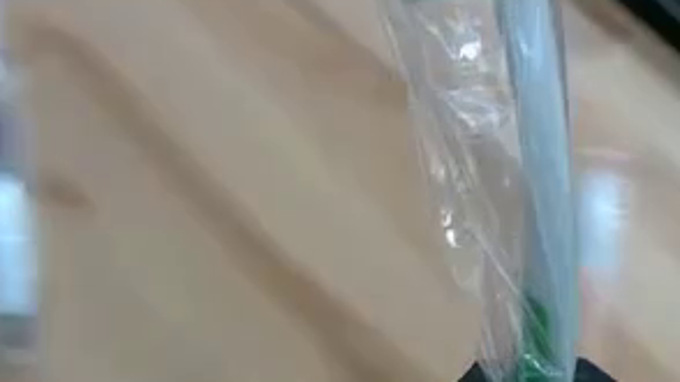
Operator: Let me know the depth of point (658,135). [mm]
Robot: 349 mm
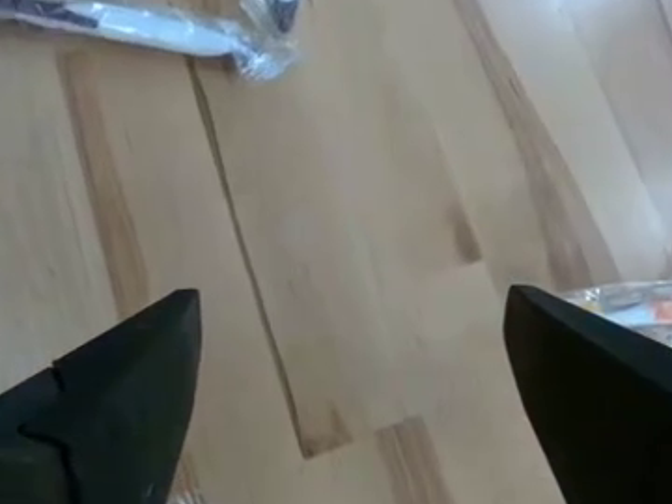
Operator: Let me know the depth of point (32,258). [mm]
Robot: 185 mm
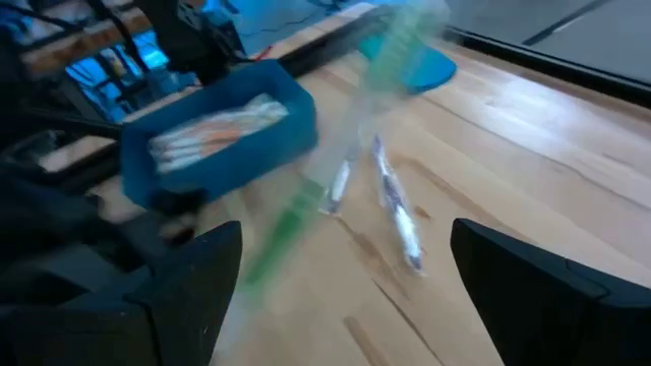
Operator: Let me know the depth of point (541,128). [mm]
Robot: 380 mm
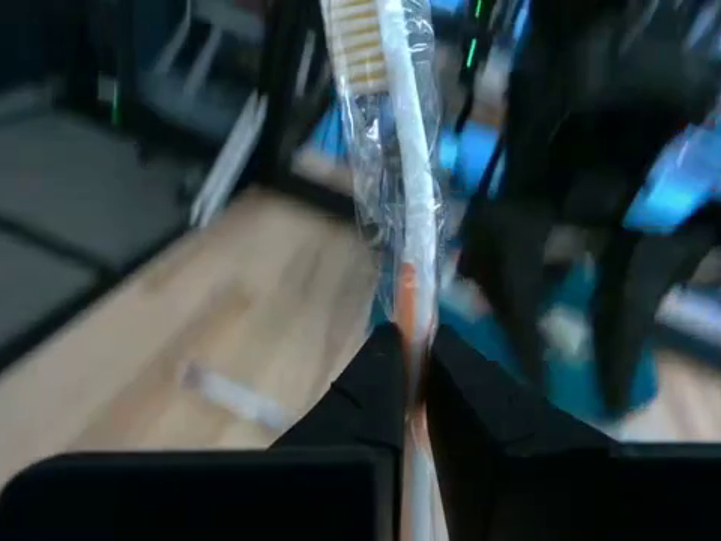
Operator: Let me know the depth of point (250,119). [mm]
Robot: 544 mm
